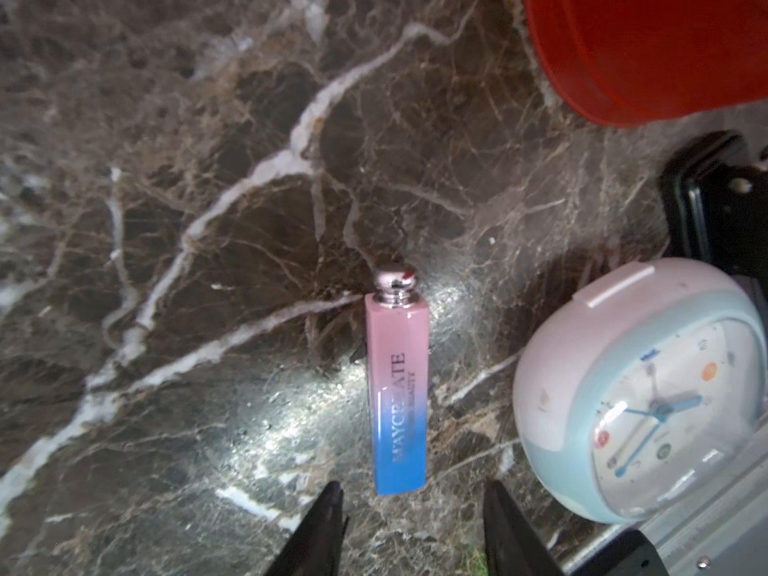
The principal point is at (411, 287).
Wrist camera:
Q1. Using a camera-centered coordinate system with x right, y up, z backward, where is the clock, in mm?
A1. 90, -36, -126

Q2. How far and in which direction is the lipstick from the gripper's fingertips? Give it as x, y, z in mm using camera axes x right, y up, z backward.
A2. -6, 17, -16

